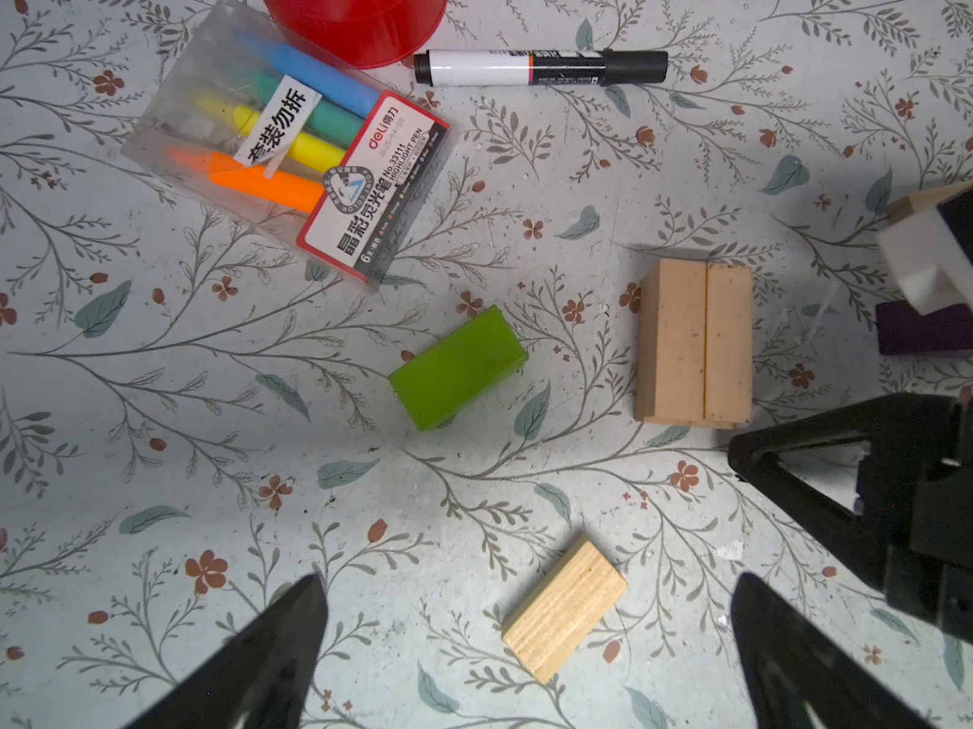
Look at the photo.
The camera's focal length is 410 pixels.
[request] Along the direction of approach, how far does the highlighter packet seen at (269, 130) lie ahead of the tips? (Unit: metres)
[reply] 0.178 m along the approach axis.
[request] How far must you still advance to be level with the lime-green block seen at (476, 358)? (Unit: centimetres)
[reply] 11.4 cm from the fingertips.
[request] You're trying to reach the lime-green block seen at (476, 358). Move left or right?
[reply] Left, that's it.
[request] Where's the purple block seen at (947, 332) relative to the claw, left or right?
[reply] Right, that's it.
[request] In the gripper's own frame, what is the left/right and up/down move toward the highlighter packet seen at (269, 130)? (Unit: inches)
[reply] The alignment correction needed for the highlighter packet seen at (269, 130) in the gripper's own frame is 5.1 in left and 3.7 in up.
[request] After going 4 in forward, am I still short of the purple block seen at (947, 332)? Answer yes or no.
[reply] yes
